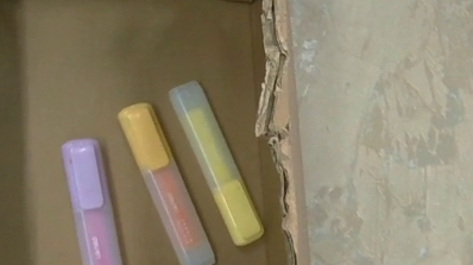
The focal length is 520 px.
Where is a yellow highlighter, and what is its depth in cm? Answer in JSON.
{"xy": [191, 106], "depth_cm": 35.6}
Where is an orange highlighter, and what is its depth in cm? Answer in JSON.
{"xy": [138, 121], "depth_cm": 33.8}
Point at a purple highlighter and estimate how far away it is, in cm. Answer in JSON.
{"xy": [82, 155], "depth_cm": 32.6}
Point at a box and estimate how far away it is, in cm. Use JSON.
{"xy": [107, 12], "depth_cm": 34.6}
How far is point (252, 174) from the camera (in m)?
0.372
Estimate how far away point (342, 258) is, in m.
0.411
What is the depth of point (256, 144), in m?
0.374
